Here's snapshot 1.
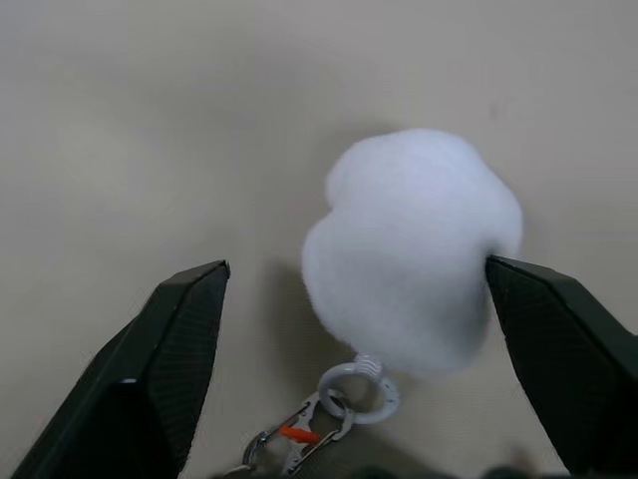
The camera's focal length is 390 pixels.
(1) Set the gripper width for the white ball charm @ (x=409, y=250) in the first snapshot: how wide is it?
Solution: Maybe 4.1 centimeters.
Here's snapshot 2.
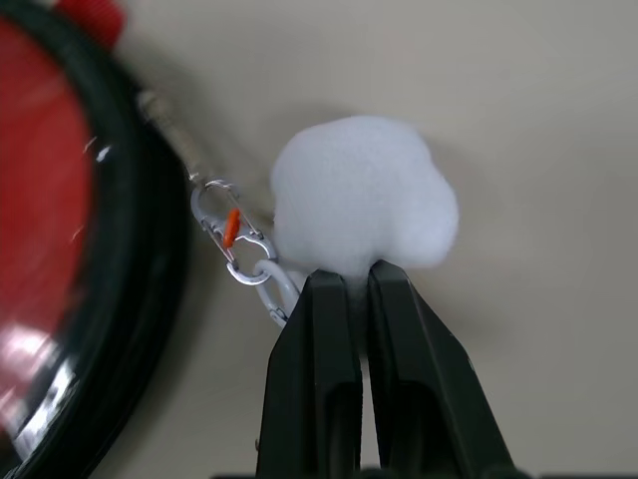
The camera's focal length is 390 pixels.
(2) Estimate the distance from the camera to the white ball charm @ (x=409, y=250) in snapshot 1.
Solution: 9.2 centimeters.
